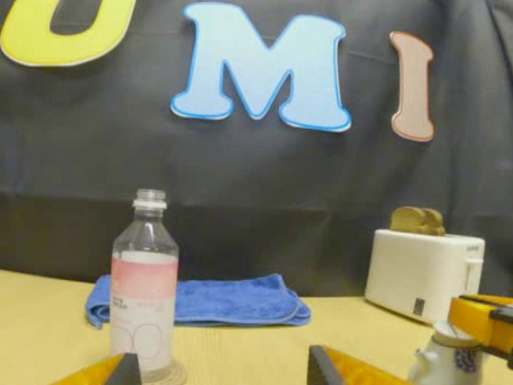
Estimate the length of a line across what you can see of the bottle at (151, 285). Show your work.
Real size ≈ 5.8 cm
Endpoints: (111, 283), (174, 287)
Apparent size = √((174 - 111)² + (287 - 283)²) = 63 px
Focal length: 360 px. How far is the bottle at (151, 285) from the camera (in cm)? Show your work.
Distance from the camera = focal length × real size / apparent size = 360 × 5.8 / 63 = 33.1 cm
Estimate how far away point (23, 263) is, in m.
0.666
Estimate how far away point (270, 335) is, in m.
0.479
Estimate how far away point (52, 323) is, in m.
0.435
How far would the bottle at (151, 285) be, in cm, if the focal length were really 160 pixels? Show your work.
Distance from the camera = focal length × real size / apparent size = 160 × 5.8 / 63 = 14.7 cm
